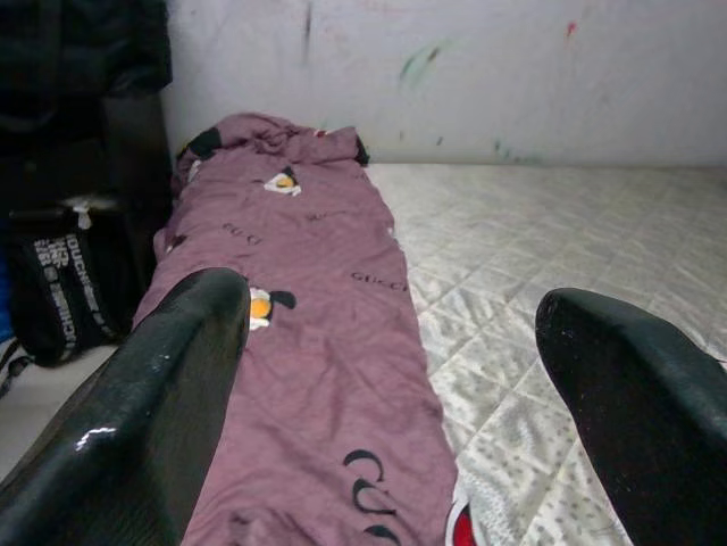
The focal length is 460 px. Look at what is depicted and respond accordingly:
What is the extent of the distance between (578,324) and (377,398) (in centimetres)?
46.4

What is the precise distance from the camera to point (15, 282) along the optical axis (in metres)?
1.024

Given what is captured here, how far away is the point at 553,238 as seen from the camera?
0.995 meters

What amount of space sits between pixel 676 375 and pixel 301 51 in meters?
1.304

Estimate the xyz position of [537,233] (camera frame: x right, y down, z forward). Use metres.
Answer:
(0.375, -0.083, 1.007)

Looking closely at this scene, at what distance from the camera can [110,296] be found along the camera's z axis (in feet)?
3.619

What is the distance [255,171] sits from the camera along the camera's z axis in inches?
42.97

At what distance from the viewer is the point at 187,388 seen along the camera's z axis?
2.70 inches

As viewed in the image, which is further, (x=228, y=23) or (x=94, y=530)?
(x=228, y=23)

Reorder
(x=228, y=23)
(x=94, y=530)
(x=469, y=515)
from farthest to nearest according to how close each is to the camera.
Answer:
1. (x=228, y=23)
2. (x=469, y=515)
3. (x=94, y=530)

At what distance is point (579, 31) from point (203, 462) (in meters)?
1.516

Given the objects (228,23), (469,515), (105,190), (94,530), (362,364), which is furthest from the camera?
(228,23)

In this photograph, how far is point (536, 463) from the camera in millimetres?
506

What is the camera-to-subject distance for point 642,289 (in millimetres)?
832

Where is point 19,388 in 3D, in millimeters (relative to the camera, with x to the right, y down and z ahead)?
(-795, 268, 1048)

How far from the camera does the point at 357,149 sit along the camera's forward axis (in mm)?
1231

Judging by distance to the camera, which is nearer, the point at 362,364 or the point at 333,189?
the point at 362,364

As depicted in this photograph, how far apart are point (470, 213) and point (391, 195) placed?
0.204 metres

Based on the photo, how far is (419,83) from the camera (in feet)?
4.223

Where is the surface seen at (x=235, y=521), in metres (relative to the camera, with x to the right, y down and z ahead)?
(-0.103, 0.197, 0.360)

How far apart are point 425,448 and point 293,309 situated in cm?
30.5

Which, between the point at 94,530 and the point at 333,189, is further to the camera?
the point at 333,189

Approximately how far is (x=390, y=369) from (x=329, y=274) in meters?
0.246
